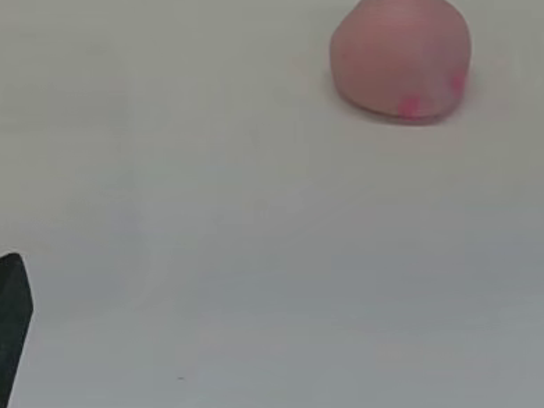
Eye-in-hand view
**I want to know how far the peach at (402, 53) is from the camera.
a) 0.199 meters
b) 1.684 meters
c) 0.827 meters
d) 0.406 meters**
d

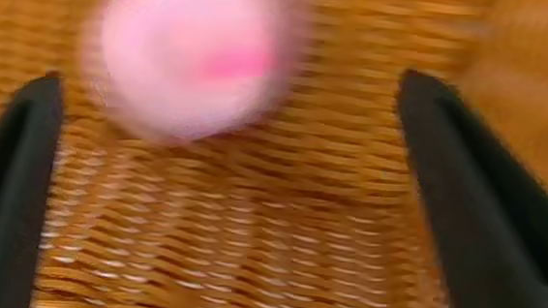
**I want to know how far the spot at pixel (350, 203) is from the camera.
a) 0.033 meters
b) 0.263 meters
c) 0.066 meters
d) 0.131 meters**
b

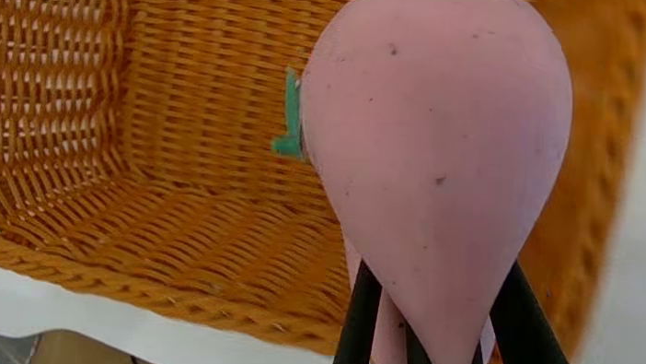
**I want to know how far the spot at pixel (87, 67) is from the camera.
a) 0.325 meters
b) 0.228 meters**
a

